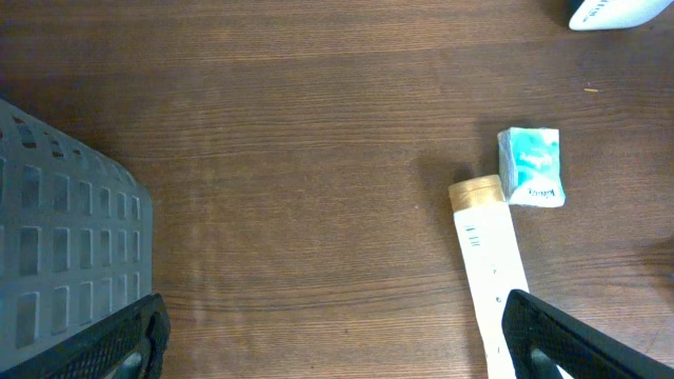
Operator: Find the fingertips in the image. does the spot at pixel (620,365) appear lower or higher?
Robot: lower
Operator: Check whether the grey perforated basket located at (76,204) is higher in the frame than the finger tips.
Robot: yes
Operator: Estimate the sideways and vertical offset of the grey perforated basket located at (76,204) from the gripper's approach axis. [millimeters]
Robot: left by 172 mm, then down by 34 mm
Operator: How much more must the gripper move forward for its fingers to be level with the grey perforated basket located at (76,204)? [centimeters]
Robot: approximately 12.5 cm
